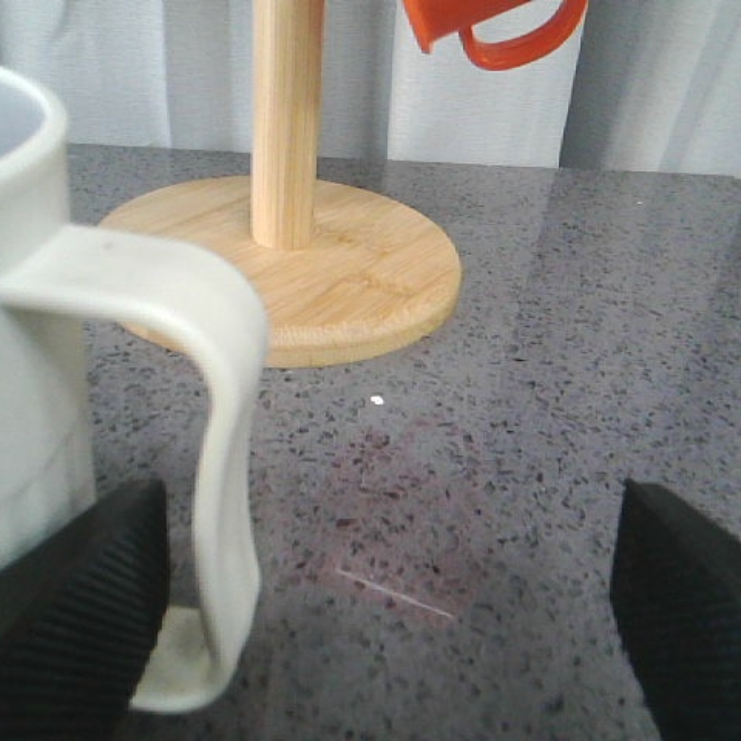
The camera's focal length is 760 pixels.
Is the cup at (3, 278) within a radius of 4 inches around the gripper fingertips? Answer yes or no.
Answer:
Yes.
